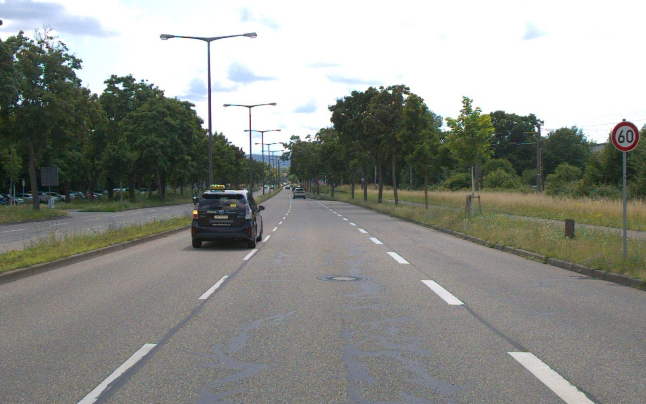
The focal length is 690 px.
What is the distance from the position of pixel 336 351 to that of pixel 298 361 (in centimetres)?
50

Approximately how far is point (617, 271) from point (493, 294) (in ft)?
13.2

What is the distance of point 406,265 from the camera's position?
50.7 feet

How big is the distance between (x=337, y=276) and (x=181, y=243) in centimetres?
927

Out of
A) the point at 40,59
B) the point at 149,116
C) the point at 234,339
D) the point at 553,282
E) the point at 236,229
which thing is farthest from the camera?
the point at 149,116

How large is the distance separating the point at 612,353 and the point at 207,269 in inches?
350

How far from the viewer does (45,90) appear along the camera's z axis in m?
46.9

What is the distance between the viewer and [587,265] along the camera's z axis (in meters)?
14.6

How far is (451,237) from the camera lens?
972 inches

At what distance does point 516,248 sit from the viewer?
19281mm

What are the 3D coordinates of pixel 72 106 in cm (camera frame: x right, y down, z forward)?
(-1598, -582, 4455)

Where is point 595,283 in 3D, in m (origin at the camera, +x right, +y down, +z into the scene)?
(5.06, 1.44, 12.80)

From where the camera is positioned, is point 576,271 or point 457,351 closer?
point 457,351

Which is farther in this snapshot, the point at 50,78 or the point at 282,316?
the point at 50,78

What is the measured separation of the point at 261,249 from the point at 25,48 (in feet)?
116

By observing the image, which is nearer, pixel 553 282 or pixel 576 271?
pixel 553 282

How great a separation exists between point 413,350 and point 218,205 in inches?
457

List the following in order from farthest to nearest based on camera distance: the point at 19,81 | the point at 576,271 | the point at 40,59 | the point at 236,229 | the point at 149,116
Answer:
the point at 149,116
the point at 40,59
the point at 19,81
the point at 236,229
the point at 576,271

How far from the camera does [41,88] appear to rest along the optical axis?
47.4 meters

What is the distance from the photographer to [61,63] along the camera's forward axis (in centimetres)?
4811

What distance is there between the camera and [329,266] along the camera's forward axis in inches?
587

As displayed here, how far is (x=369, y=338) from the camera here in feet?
24.7

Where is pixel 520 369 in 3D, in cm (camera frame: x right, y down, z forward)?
(180, 145, 630)
